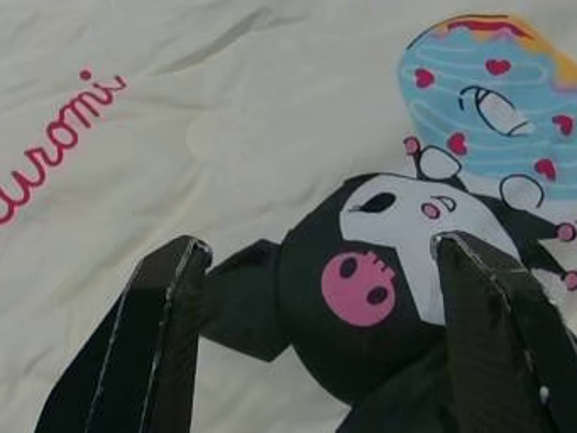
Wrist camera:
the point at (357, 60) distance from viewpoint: 43.0 centimetres
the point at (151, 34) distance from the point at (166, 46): 1.4 centimetres
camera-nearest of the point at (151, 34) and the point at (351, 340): the point at (351, 340)
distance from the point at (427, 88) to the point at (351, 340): 15.9 centimetres
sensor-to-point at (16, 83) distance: 42.4 centimetres
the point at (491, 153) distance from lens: 39.2 centimetres
